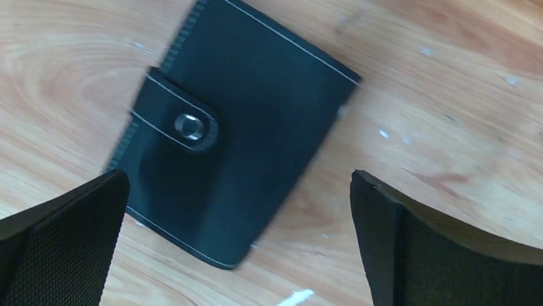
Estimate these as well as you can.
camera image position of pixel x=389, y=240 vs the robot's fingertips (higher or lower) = lower
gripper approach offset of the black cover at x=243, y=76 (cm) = 3.5
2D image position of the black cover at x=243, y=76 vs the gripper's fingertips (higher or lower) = higher
